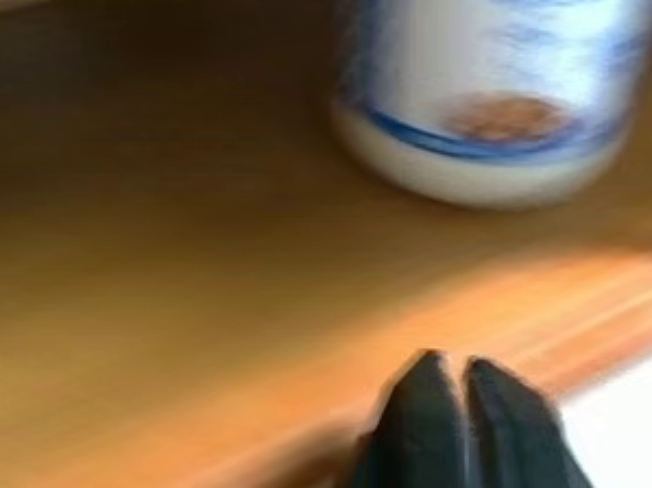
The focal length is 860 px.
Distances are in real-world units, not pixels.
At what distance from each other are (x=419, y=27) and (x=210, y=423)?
0.080 metres

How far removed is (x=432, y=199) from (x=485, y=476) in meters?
0.089

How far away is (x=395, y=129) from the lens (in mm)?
162

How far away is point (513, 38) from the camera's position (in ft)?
0.496

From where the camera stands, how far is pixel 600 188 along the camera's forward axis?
0.539 feet

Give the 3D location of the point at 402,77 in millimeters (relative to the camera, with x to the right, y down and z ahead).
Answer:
(15, -31, 165)

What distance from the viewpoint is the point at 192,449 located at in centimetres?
11.6

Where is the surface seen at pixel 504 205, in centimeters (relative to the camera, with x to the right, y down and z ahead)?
(3.4, -0.7, 16.2)

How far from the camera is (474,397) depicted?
0.306 ft

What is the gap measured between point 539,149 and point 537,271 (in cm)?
2.9

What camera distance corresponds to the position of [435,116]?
16.6cm

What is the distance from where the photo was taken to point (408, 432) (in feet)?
0.270

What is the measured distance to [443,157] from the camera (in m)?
0.174

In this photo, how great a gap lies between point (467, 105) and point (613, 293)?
0.146 ft

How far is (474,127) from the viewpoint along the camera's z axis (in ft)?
0.537

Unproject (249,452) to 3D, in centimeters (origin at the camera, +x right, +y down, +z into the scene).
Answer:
(-1.0, 2.8, 11.6)
